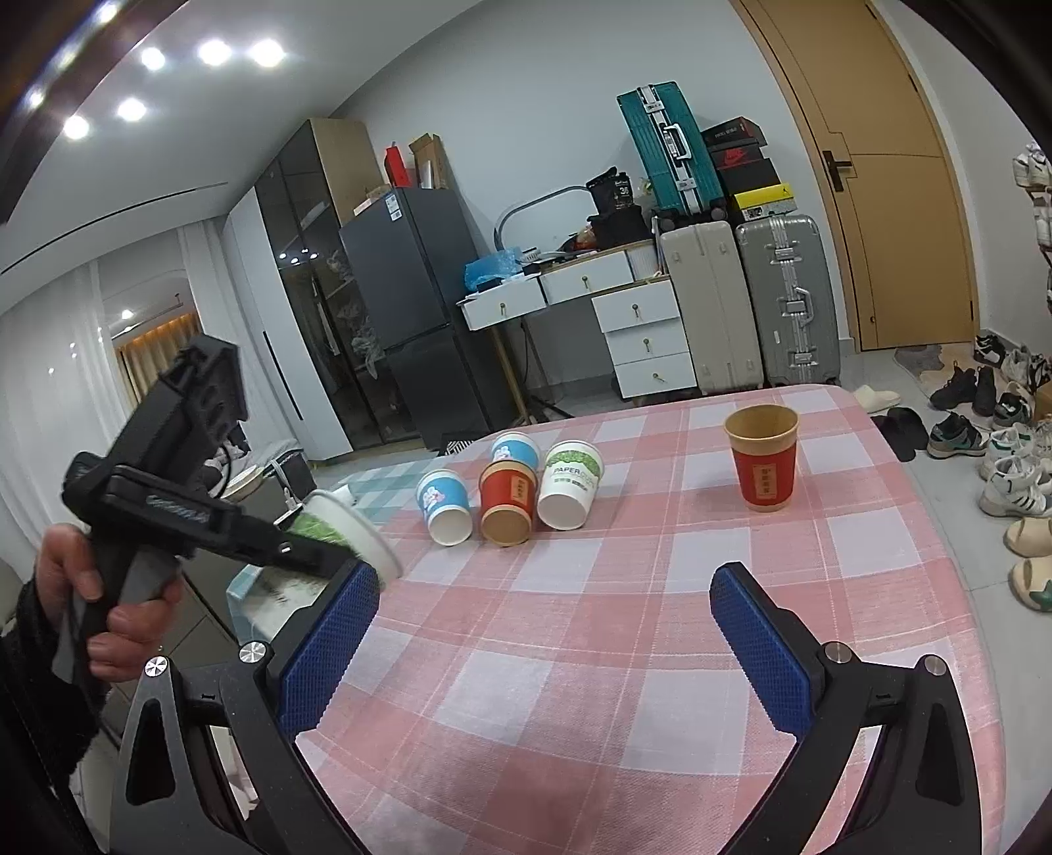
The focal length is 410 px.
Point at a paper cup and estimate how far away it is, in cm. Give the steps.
Position in the image: (571, 479)
Edges: (561, 529), (579, 440)
Apparent span = √((579 - 561)² + (529 - 440)²) = 91 px
True span ≈ 10.5 cm
Distance = focal length × true span / apparent span = 410 × 10.5 / 91 = 47.3 cm
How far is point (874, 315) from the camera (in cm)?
155.3
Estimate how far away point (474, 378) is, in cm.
209.4
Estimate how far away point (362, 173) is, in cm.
203.3
